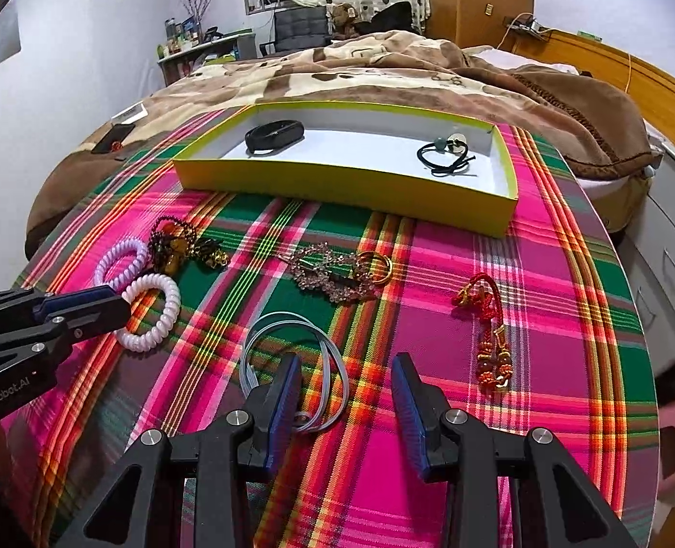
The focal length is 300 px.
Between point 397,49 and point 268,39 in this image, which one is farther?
point 268,39

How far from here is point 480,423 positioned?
0.228 ft

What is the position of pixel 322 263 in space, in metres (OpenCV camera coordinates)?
(-0.008, -0.006, 0.156)

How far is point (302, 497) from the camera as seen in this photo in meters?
0.09

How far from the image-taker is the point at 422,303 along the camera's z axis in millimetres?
148

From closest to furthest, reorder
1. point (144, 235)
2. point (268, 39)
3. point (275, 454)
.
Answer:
point (275, 454)
point (144, 235)
point (268, 39)

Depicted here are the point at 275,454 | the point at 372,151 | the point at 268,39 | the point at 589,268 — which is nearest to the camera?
the point at 275,454

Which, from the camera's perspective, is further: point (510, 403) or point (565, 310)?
point (565, 310)

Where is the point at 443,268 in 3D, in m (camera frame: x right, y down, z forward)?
(0.061, -0.004, 0.162)

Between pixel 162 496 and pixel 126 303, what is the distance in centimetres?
11.6

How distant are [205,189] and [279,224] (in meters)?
0.10

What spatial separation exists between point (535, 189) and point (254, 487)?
30.0cm

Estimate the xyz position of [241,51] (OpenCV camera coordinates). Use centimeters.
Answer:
(-77.7, -180.4, 177.5)

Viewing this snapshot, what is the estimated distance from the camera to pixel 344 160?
0.820 ft

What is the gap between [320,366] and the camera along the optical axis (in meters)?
0.13

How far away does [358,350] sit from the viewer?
133mm

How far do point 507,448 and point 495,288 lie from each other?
0.09 metres

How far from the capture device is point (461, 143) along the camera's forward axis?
0.24 m

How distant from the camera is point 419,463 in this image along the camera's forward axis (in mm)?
66

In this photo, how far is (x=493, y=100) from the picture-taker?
1.975 ft

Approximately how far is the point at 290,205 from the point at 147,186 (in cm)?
19.4
